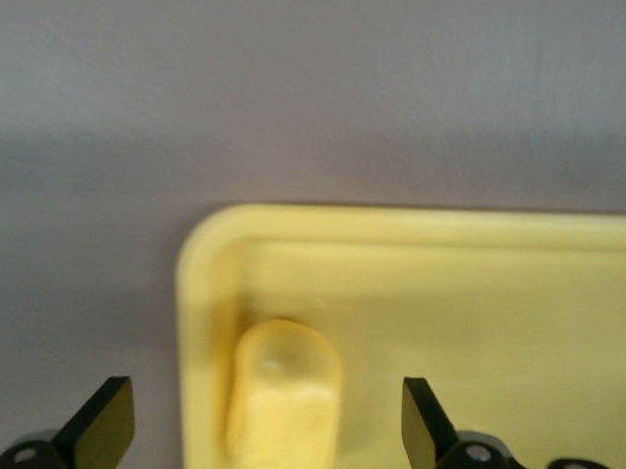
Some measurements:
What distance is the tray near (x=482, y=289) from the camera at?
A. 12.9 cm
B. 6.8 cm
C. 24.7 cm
C. 24.7 cm
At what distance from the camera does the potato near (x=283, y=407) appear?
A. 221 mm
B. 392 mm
A. 221 mm
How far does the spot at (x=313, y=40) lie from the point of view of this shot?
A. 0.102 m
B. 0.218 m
B. 0.218 m
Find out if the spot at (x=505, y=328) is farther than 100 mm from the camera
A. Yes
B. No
A. Yes
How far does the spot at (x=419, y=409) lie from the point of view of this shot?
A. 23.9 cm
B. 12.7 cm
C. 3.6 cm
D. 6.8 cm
B. 12.7 cm
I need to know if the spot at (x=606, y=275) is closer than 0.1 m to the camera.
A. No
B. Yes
A. No
